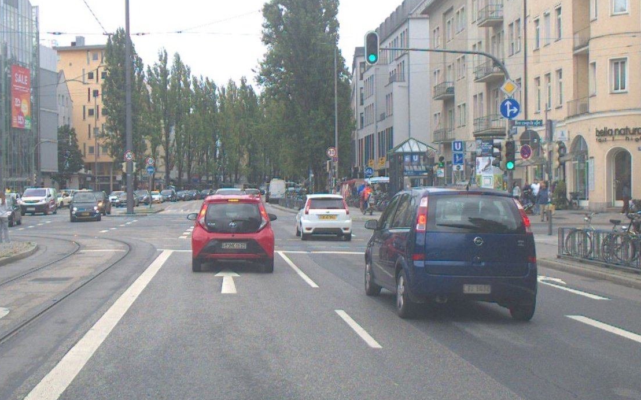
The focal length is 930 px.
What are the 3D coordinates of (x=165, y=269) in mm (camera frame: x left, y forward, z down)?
(3044, 18230, 1309)

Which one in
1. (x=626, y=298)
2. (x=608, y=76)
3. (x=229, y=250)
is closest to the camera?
(x=626, y=298)

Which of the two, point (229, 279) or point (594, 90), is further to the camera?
point (594, 90)

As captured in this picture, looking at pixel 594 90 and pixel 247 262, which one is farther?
pixel 594 90

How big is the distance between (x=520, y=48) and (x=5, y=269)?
52403mm

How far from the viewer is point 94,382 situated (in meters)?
7.42

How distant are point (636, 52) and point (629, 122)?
3.45m

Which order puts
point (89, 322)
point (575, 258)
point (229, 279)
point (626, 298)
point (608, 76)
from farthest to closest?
point (608, 76) > point (575, 258) > point (229, 279) > point (626, 298) > point (89, 322)

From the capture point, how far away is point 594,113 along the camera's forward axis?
5149 cm

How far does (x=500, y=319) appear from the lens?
11.6 m

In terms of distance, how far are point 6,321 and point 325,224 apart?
19.6 m

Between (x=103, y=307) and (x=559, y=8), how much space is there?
51.5 m

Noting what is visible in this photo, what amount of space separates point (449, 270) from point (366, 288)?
4406mm

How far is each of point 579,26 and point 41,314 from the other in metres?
49.7

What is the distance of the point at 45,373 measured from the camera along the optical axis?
7678mm

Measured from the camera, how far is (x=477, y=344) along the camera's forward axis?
1051 cm

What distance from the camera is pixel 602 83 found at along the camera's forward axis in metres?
50.9

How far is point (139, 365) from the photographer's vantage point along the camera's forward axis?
27.0 ft

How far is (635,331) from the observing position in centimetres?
1109

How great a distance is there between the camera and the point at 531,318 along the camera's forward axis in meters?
11.5

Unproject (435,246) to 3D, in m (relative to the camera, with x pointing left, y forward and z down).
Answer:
(-1.34, 11.06, 0.52)

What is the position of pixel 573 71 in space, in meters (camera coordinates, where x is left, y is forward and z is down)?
(-14.77, 56.15, -7.16)

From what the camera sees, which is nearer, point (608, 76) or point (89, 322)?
point (89, 322)
